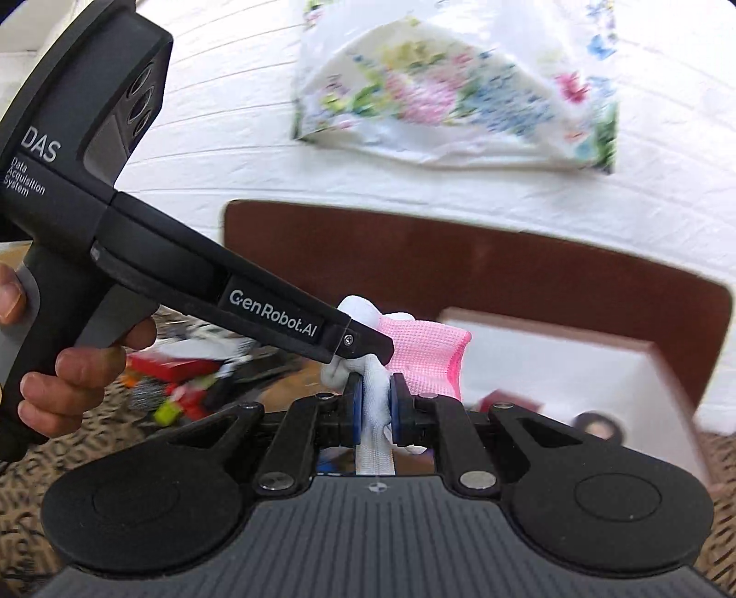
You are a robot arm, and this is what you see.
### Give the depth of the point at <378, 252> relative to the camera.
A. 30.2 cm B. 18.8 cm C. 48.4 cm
C.

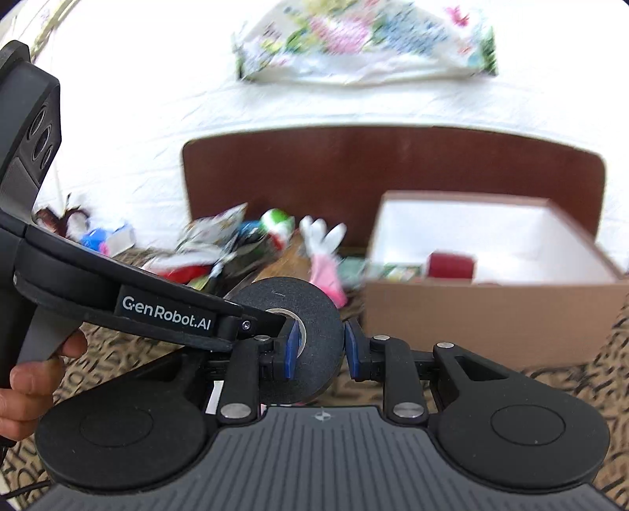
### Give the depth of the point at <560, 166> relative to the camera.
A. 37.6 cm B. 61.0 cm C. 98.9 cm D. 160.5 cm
A.

